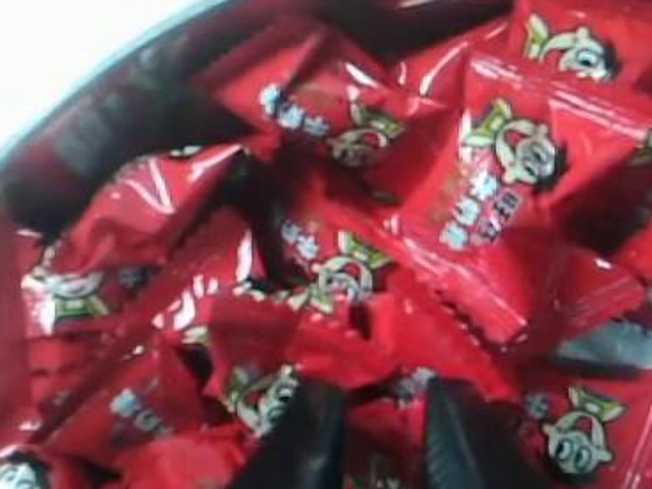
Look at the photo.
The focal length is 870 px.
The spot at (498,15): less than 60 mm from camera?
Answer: no
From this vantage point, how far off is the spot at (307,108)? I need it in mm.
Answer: approx. 141 mm
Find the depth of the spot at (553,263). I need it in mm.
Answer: approx. 141 mm
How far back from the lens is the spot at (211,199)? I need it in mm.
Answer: approx. 149 mm
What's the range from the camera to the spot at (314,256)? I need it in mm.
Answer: approx. 155 mm
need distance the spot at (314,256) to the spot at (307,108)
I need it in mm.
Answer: approx. 28 mm
